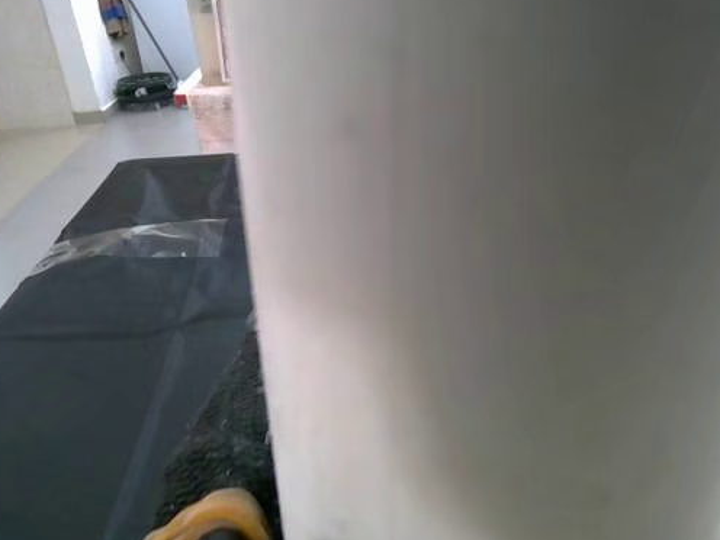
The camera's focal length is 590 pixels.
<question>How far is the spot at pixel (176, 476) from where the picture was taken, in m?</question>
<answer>0.072 m.</answer>
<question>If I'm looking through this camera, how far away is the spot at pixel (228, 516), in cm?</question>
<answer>6.7 cm.</answer>
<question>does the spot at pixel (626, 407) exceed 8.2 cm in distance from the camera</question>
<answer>No.</answer>
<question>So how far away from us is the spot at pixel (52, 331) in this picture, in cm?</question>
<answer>45.1 cm.</answer>
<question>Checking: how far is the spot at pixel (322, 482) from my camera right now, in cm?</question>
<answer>6.5 cm.</answer>
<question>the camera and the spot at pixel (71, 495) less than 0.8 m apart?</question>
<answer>Yes.</answer>
